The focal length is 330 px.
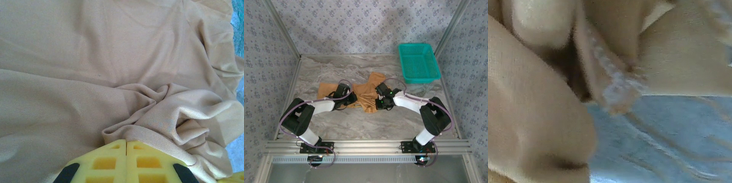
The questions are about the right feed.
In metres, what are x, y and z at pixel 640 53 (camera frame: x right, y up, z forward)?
(0.009, 0.012, 0.104)

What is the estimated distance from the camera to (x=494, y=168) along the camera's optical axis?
3.14 inches

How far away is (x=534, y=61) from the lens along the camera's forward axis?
8.0 cm

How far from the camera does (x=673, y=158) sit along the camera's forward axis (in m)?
0.116

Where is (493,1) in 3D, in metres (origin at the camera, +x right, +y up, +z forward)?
(-0.032, 0.024, 0.087)

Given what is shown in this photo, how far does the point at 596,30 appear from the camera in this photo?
89 mm

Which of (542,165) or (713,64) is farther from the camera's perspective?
(713,64)

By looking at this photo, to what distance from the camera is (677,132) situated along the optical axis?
11.4 cm

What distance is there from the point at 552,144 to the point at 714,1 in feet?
0.184

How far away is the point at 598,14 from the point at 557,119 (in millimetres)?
31

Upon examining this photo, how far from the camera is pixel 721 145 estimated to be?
114 millimetres

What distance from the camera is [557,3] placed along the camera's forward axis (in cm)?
7.6

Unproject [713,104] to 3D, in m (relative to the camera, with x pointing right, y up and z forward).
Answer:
(0.032, -0.004, 0.111)

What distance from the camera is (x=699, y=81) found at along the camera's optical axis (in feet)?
0.349

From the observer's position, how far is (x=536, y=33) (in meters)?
0.080

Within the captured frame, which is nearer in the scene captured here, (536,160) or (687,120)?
(536,160)

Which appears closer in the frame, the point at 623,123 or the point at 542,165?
the point at 542,165

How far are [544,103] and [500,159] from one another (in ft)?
0.059

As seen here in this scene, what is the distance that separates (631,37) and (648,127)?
0.115 ft
